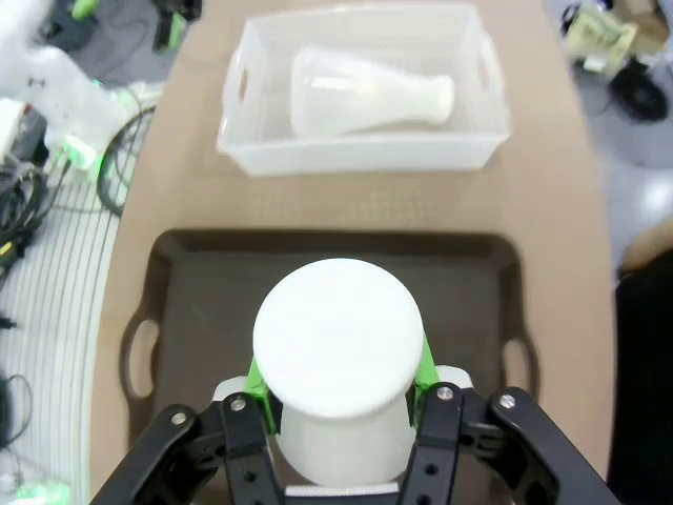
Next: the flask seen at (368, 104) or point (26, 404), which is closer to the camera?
Should be the flask seen at (368, 104).

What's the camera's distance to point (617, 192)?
Close to 1.199 m.

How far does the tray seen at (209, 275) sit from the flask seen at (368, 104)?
Roughly 0.247 m.

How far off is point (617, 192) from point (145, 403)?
Looks like 1.611 m.

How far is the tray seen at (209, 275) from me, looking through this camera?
0.399 m.

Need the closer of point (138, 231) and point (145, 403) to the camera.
Point (145, 403) is closest.

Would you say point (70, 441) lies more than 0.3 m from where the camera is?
Yes

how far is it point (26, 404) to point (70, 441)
About 0.164 m, straight-line.

